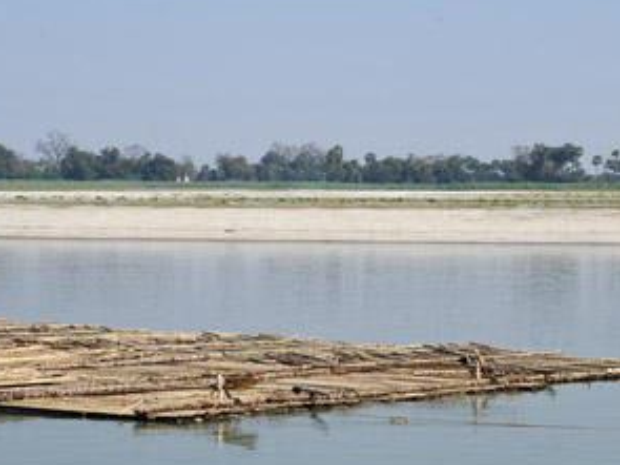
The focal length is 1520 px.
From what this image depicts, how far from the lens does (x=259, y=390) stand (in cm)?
2209

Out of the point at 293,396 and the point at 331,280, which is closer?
the point at 293,396

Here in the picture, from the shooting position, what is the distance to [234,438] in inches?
748

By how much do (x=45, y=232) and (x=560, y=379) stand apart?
55.5 m

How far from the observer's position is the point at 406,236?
78.2m

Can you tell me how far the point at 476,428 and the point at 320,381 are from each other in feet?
11.6

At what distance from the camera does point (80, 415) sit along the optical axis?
19968 mm

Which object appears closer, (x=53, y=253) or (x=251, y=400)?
(x=251, y=400)

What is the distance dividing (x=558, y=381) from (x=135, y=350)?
7.29 meters

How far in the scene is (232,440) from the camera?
1884 centimetres

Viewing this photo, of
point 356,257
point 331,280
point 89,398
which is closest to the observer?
point 89,398

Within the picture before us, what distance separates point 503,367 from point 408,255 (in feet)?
132

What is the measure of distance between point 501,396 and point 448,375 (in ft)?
3.81

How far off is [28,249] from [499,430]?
50224 mm

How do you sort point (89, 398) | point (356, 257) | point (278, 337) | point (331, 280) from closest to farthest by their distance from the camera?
point (89, 398), point (278, 337), point (331, 280), point (356, 257)

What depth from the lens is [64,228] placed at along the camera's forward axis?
79.0 metres

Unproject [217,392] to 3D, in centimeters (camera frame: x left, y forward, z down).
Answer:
(129, 2111, 223)

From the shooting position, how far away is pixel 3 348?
2593 centimetres

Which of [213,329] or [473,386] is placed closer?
[473,386]

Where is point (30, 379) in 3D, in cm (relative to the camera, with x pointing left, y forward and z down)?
(412, 2217, 217)

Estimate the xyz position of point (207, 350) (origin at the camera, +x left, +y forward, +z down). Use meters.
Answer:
(1.85, 27.08, 2.11)

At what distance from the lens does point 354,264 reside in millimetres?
59928

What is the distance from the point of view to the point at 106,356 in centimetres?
2522
